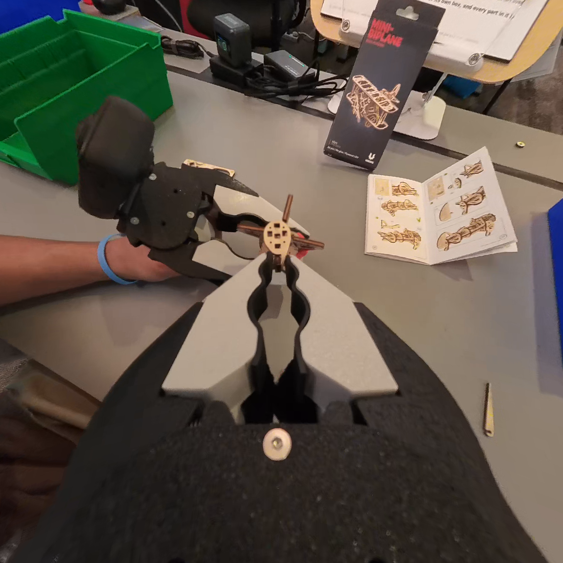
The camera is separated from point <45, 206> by 352 mm.
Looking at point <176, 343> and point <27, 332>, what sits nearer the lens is point <176, 343>.
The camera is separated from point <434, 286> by 313 mm.
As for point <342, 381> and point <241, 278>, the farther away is point <241, 278>.
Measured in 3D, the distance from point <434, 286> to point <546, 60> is 2255 mm.
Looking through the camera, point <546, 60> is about 1437 mm away.
